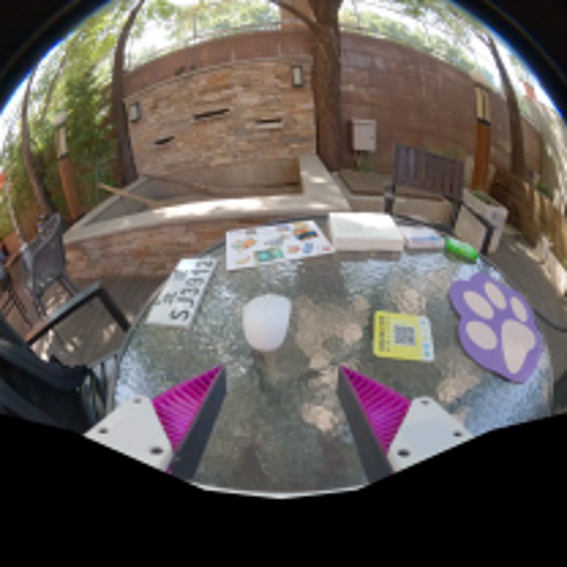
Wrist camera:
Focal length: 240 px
Input: Is pixel (271, 154) more in the foreground than pixel (442, 216)?
A: Yes
B: No
Output: B
Input: Which is nearer in depth, pixel (434, 159) or pixel (170, 282)?
A: pixel (434, 159)
B: pixel (170, 282)
Output: B
Input: Given 980 millimetres, is pixel (282, 99) nearer the camera than that?
A: Yes
B: No
Output: B
Input: If you measured straight from pixel (442, 216) to pixel (271, 154) with a ruler, what would you get?
A: 23254 millimetres
B: 10657 millimetres
C: 4884 millimetres
D: 2238 millimetres
Output: D
Input: Which is more close to camera, pixel (143, 437) or pixel (418, 159)?
A: pixel (418, 159)
B: pixel (143, 437)
Output: B
Input: Not the pixel distance, the real one: how far is pixel (143, 437) from pixel (434, 159)?
A: 493 millimetres
B: 275 millimetres
C: 1588 millimetres
D: 885 millimetres
Output: C
